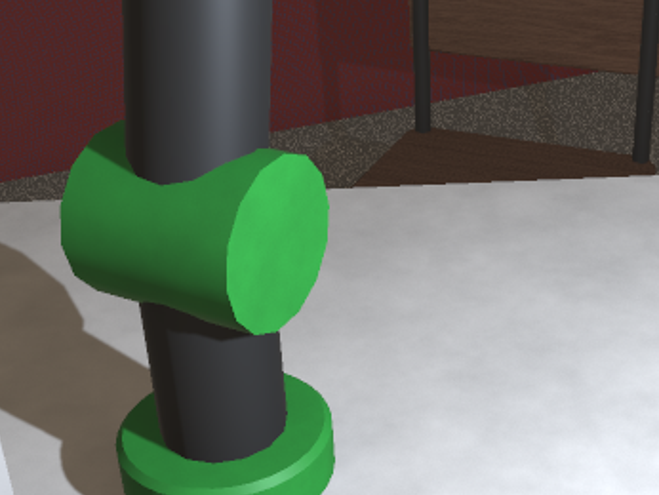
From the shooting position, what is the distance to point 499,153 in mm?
1973

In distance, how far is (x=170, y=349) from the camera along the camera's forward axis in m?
0.62

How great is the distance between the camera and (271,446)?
25.92 inches

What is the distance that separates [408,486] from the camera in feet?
2.21

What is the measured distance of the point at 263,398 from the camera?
0.64m
